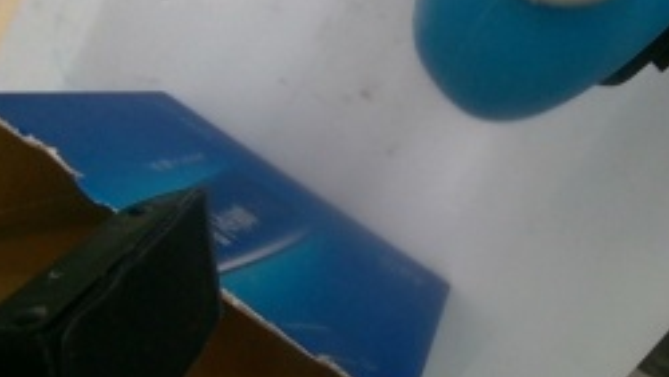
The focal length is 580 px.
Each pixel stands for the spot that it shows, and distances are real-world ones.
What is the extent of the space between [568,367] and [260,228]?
23.4 centimetres

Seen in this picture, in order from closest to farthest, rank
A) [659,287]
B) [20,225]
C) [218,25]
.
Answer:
[659,287] → [20,225] → [218,25]

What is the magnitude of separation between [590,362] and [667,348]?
11.8 centimetres

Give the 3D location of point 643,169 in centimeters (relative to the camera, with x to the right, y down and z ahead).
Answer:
(19.8, -1.2, 34.8)

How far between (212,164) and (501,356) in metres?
0.234

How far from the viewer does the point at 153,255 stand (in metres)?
0.082

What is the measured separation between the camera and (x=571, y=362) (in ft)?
1.265

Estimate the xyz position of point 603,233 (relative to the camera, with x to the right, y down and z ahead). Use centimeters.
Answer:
(17.8, 3.0, 36.3)

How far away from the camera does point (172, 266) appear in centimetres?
8.6

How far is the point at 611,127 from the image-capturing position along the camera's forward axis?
0.348m

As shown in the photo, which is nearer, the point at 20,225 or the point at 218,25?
the point at 20,225

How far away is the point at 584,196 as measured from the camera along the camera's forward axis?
1.187 feet

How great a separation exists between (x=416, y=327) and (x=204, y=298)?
0.241 m

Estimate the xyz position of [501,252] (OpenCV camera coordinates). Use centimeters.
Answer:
(11.4, 4.4, 38.5)

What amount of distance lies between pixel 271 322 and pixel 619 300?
9.60 inches

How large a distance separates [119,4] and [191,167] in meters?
0.160

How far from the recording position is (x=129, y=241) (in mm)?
82

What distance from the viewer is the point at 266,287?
278 millimetres

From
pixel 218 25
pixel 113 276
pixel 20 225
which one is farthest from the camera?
pixel 218 25

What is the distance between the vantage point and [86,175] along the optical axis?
277mm

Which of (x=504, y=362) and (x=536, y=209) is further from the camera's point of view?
(x=504, y=362)

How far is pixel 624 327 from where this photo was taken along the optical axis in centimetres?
37.0
